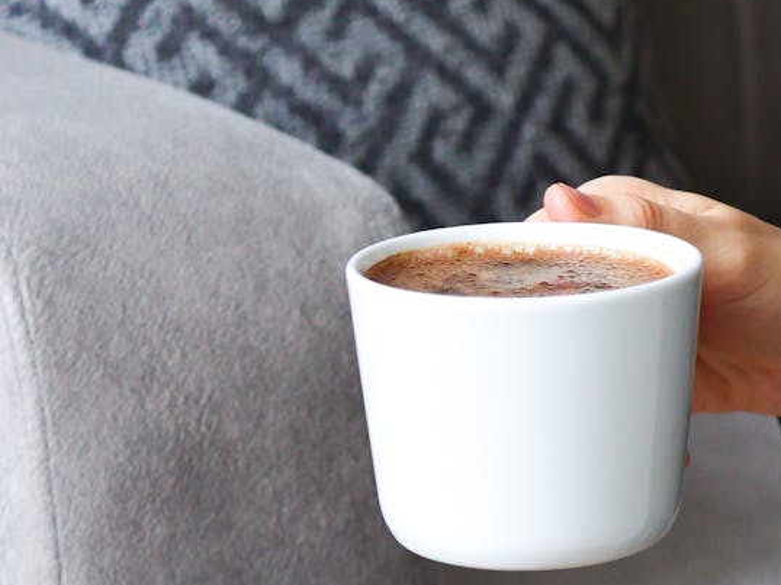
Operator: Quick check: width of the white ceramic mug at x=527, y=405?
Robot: 3.4 in
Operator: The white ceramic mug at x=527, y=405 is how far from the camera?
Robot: 28.9 in
